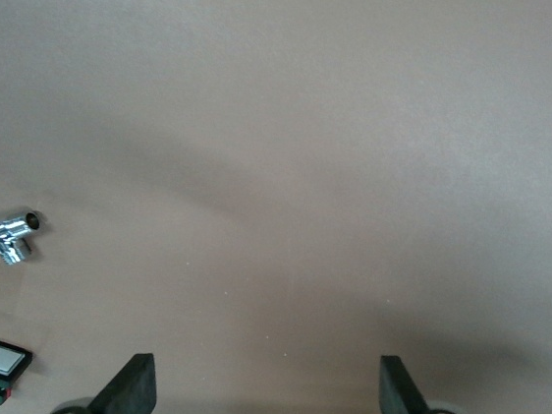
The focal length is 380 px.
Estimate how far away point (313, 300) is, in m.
0.34
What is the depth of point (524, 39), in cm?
27.3
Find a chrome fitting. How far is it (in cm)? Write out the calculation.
Position in the image: (8, 233)
Edge pixels: (6, 218), (6, 263)
Apparent size = 263 - 218 = 45 px
Actual size ≈ 3.8 cm
Distance from the camera = focal length · actual size / apparent size = 380 · 3.8 / 45 = 32.1 cm
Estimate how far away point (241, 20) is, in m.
0.27
